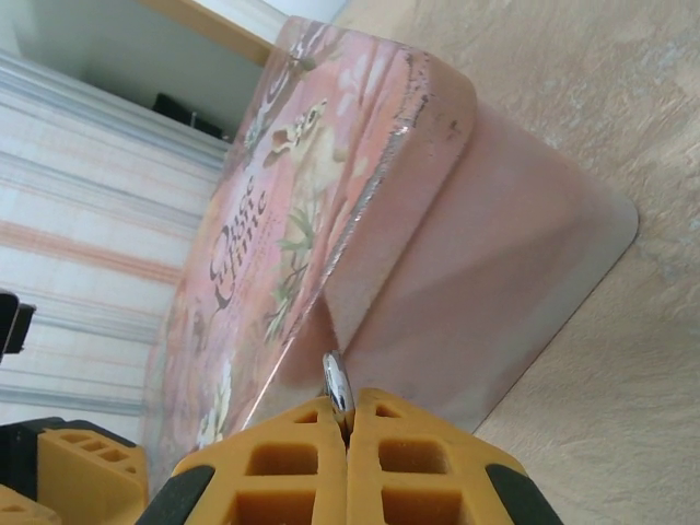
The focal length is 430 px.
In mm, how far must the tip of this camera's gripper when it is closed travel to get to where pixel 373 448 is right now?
25

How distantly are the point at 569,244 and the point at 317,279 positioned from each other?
0.229 feet

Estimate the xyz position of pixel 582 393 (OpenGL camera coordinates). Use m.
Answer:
(0.069, -0.039, -0.126)

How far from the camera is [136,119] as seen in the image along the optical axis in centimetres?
74.3

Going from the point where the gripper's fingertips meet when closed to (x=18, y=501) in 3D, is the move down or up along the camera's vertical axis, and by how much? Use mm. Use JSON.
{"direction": "down", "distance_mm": 42}

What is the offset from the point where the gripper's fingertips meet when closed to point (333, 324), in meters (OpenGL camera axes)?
(-0.004, 0.019, -0.007)

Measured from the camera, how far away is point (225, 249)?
18.9 centimetres

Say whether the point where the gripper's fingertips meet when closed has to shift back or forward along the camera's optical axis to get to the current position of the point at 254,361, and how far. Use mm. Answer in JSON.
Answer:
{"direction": "forward", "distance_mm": 25}

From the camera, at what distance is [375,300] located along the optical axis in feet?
0.331

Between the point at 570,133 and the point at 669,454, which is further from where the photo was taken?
the point at 570,133

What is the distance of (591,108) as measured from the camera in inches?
5.93

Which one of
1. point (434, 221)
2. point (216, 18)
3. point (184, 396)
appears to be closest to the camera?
point (434, 221)

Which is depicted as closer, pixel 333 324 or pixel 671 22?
pixel 333 324

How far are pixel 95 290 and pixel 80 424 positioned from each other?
1.878 feet

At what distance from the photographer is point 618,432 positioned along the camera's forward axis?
11.5cm

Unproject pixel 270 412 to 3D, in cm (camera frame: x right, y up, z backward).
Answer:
(-2.0, -3.9, -11.0)

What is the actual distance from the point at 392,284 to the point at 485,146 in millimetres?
37

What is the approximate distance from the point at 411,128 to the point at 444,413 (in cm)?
9.7

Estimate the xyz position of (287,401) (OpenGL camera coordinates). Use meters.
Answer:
(-0.015, -0.036, -0.109)

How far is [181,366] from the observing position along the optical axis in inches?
8.25

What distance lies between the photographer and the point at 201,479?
6.1 cm

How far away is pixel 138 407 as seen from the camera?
0.704 metres

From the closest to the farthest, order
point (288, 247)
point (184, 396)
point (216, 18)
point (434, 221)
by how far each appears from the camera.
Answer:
point (434, 221) < point (288, 247) < point (184, 396) < point (216, 18)

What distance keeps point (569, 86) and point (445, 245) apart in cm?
10.6

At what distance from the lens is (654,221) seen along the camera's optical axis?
0.122 m

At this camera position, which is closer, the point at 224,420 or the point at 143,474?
the point at 224,420

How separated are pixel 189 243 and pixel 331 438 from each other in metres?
0.766
